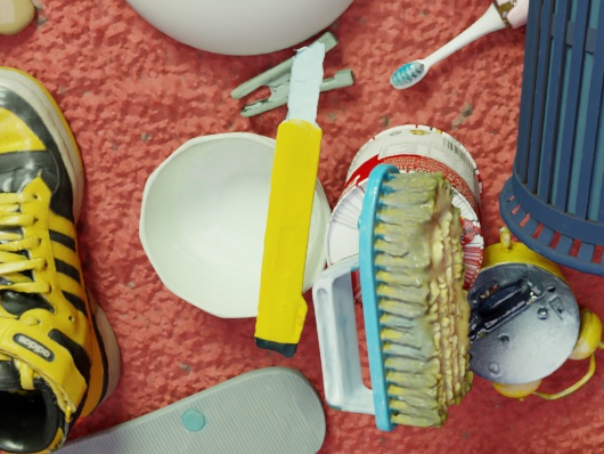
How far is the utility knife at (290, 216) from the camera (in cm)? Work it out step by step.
Edge pixels: (308, 45), (278, 351)
Physical size across the line of sight: about 17.8 cm
Size in pixels = sqrt((308 - 278)^2 + (351 - 45)^2) = 307 px
Focal length: about 1050 px
Distance = focal length * physical size / size in pixels = 1050 * 17.8 / 307 = 60.9 cm
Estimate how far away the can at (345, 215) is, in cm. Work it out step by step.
Edge pixels: (464, 147), (465, 287)
Physical size across the line of sight: about 8.2 cm
Size in pixels = sqrt((465 - 464)^2 + (287 - 147)^2) = 140 px
Distance = focal length * physical size / size in pixels = 1050 * 8.2 / 140 = 61.5 cm
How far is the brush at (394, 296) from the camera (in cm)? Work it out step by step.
Edge pixels: (381, 164), (399, 425)
Physical size across the line of sight: about 13.5 cm
Size in pixels = sqrt((399 - 381)^2 + (425 - 164)^2) = 262 px
Distance = focal length * physical size / size in pixels = 1050 * 13.5 / 262 = 54.1 cm
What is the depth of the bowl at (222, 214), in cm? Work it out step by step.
Edge pixels: (138, 223), (327, 223)
Physical size across the line of sight: about 11.8 cm
Size in pixels = 327 - 138 = 189 px
Distance = focal length * physical size / size in pixels = 1050 * 11.8 / 189 = 65.6 cm
